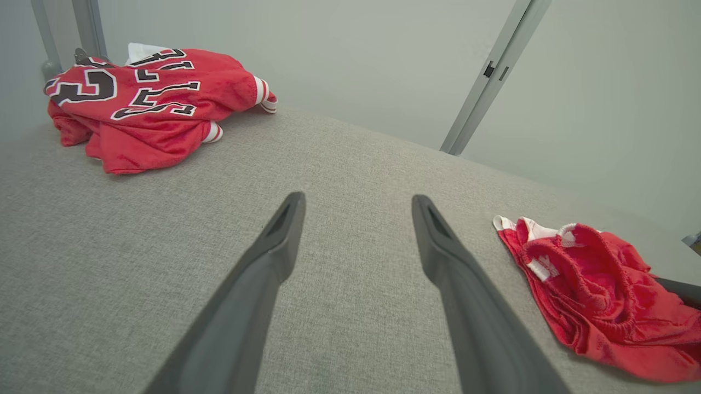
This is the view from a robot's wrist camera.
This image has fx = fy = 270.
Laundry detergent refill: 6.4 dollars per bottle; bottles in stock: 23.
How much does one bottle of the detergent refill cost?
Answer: 6.4 dollars
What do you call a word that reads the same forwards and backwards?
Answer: A palindrome
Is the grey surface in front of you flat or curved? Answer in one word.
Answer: Flat
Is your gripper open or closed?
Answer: Your gripper is open.
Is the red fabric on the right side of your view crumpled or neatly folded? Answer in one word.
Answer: Crumpled
Of the garment at 596,295 and the surface at 371,313, which one is farther from the camera?
Answer: garment at 596,295
I'm trying to figure out if the spot at 149,104 or the surface at 528,56 is closer to the camera. Which?
Answer: spot at 149,104
